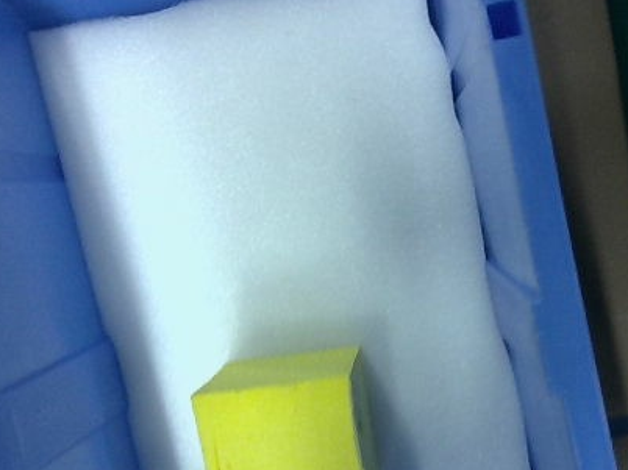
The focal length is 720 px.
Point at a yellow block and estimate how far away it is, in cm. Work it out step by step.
Pixel: (288, 448)
Edges: (205, 462), (361, 442)
Span in the image = √((361 − 205)² + (462 − 442)²) = 157 px
Actual span ≈ 5.7 cm
Distance = focal length × actual span / span in the image = 720 × 5.7 / 157 = 26.1 cm
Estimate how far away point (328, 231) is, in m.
0.31
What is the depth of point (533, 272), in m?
0.21
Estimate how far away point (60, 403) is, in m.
0.27
